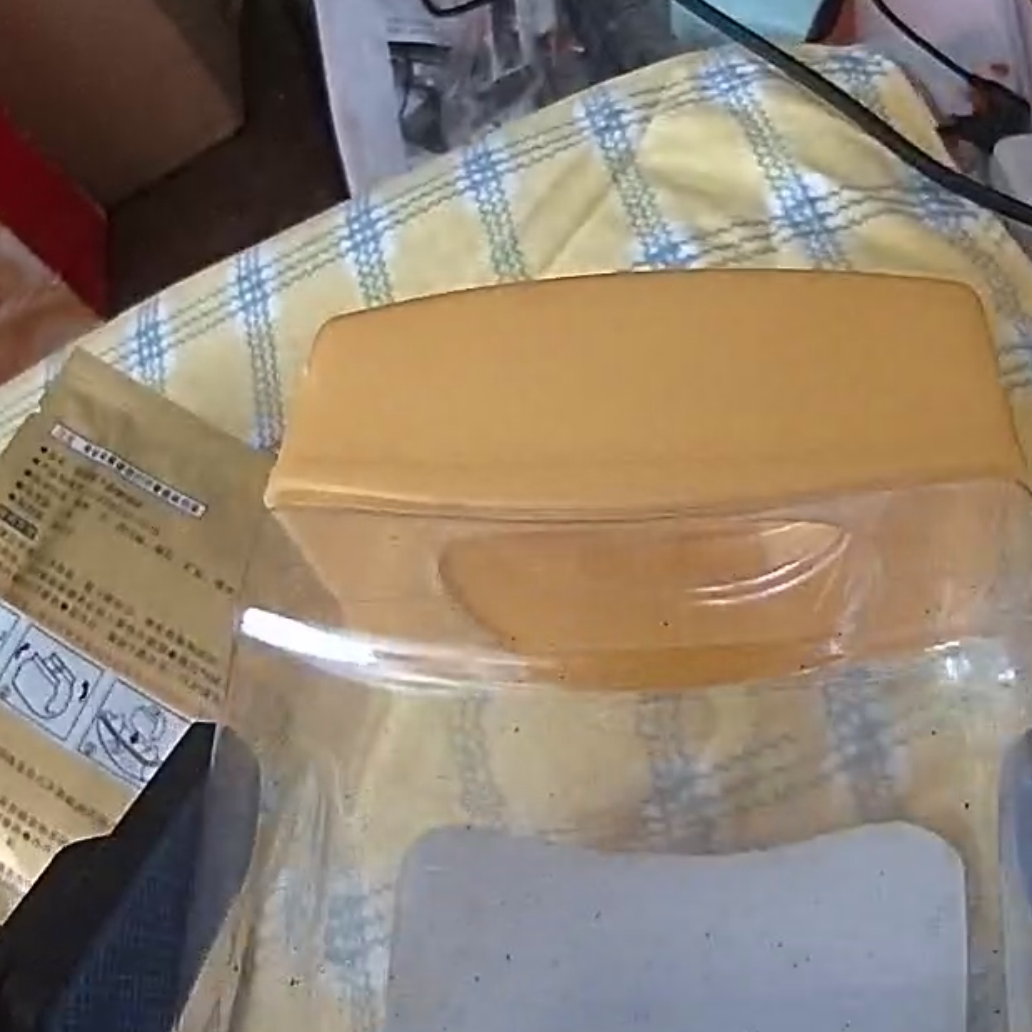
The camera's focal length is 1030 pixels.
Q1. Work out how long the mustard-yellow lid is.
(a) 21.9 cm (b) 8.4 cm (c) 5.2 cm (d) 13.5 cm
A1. b

